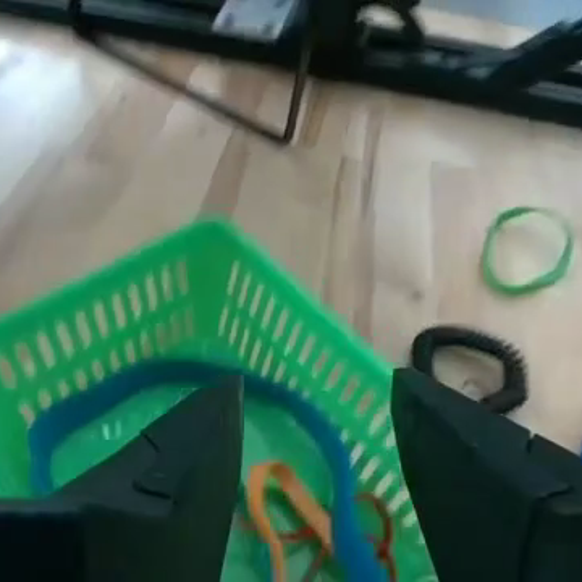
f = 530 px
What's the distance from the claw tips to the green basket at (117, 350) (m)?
0.113 meters.
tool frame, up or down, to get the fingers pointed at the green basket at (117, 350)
Down.
